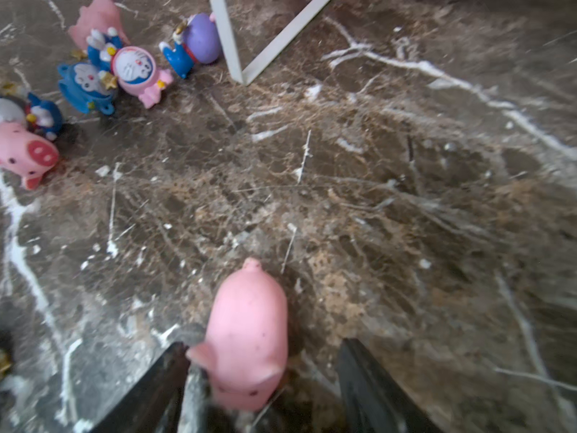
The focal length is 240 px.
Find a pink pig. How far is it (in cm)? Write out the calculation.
Location: (242, 350)
Edge pixels: (209, 318), (287, 356)
Apparent size = sqrt((287 - 209)**2 + (356 - 318)**2) = 87 px
Physical size ~ 3.2 cm
Depth = focal length * physical size / apparent size = 240 * 3.2 / 87 = 8.8 cm
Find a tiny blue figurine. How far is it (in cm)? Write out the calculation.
Location: (81, 87)
Edge pixels: (58, 85), (115, 89)
Apparent size = sqrt((115 - 58)**2 + (89 - 85)**2) = 57 px
Physical size ~ 3.8 cm
Depth = focal length * physical size / apparent size = 240 * 3.8 / 57 = 16.0 cm
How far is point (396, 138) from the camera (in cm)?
13.6
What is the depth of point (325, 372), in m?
0.098
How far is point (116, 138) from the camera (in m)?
0.174
